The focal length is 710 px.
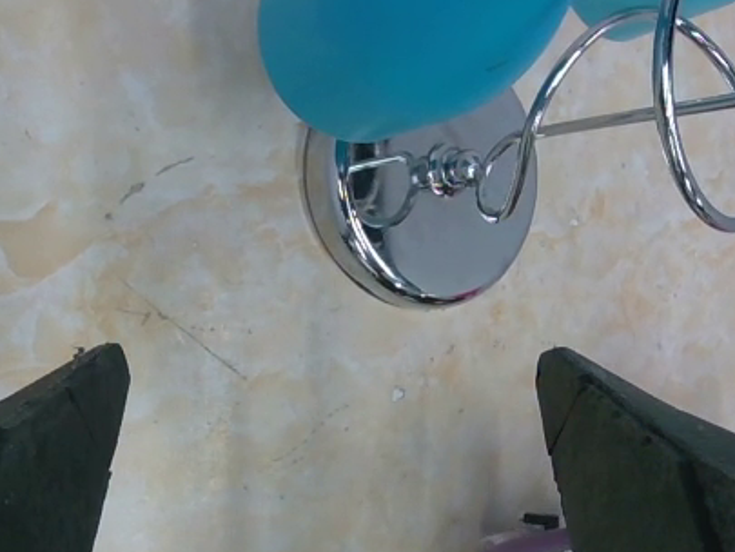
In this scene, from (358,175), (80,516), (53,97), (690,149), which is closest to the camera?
(80,516)

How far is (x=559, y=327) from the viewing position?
0.46 metres

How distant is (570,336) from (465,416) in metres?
0.10

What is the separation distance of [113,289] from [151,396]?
0.166 feet

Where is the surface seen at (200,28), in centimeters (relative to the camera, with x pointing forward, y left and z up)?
(31.7, 7.6, 11.2)

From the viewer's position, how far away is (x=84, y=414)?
0.12 meters

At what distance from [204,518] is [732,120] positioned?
0.49 metres

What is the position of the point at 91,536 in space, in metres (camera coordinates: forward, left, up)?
(0.128, 0.051, -0.048)

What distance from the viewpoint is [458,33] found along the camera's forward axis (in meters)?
0.21

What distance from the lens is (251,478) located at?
1.109ft

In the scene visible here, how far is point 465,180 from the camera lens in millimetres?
378

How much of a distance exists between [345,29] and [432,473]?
10.32 inches

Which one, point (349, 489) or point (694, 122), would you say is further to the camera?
point (694, 122)

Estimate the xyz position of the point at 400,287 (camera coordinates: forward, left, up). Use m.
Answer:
(0.365, -0.016, -0.006)

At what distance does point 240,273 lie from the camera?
0.33 m

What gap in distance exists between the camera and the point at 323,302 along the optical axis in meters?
0.36

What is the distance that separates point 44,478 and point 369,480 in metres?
0.29

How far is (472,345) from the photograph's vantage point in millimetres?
416

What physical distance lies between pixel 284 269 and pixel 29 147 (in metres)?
0.13

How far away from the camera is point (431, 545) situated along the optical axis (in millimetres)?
403

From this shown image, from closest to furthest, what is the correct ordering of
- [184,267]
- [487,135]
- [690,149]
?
1. [184,267]
2. [487,135]
3. [690,149]

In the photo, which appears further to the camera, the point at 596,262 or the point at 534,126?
the point at 596,262

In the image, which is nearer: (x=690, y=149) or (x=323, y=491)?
(x=323, y=491)
